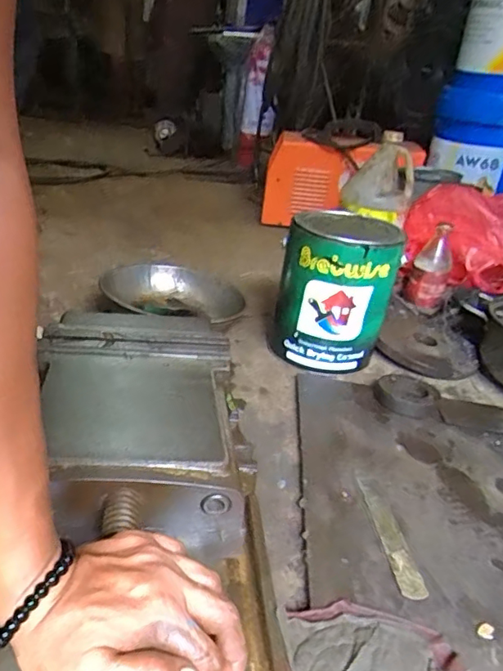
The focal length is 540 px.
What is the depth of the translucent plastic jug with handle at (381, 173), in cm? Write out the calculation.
Edge pixels: (396, 131), (368, 217)
Actual size ≈ 20.2 cm
Apparent size = sqrt((396 - 368)^2 + (217 - 131)^2) = 90 px
Depth = focal length * actual size / apparent size = 540 * 20.2 / 90 = 121.2 cm
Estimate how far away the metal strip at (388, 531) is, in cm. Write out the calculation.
Edge pixels: (362, 477), (419, 601)
Actual size ≈ 13.2 cm
Apparent size = sqrt((419 - 362)^2 + (601 - 477)^2) = 136 px
Depth = focal length * actual size / apparent size = 540 * 13.2 / 136 = 52.4 cm
